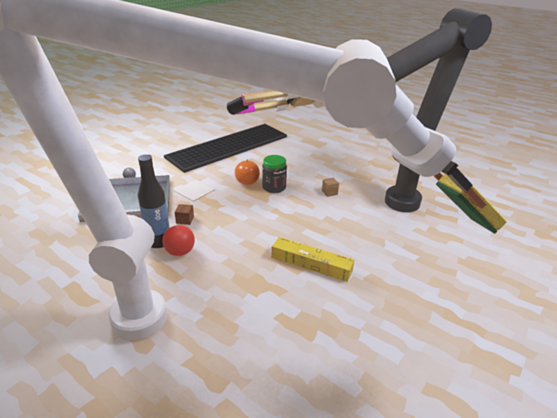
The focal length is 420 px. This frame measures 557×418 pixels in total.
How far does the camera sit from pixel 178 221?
110.7 cm

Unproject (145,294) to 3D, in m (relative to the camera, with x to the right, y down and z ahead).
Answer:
(-0.246, 0.158, 0.787)

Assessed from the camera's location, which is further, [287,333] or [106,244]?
[287,333]

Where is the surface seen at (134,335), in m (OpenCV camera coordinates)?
(-0.268, 0.236, 0.792)

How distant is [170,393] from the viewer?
71.5cm

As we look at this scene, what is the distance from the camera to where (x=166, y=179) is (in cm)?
128.1

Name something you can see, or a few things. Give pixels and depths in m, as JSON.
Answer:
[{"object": "box", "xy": [312, 258], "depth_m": 0.956}, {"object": "cube", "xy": [184, 214], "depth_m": 1.091}, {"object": "bottle", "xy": [152, 200], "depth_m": 0.954}, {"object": "sponge", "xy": [470, 208], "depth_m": 0.591}]

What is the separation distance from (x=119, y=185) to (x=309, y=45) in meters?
0.92

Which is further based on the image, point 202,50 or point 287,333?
point 287,333

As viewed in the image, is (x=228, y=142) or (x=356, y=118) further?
(x=228, y=142)

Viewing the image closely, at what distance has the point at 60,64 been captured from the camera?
226.6 centimetres

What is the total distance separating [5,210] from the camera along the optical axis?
1.15 metres

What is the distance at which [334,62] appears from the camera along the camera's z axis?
48.6 centimetres

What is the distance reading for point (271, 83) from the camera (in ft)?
1.66

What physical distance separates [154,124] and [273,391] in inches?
47.77

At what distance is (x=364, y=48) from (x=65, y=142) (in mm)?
429

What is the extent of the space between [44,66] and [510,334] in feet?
3.04

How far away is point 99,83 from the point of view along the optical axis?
202.8 centimetres
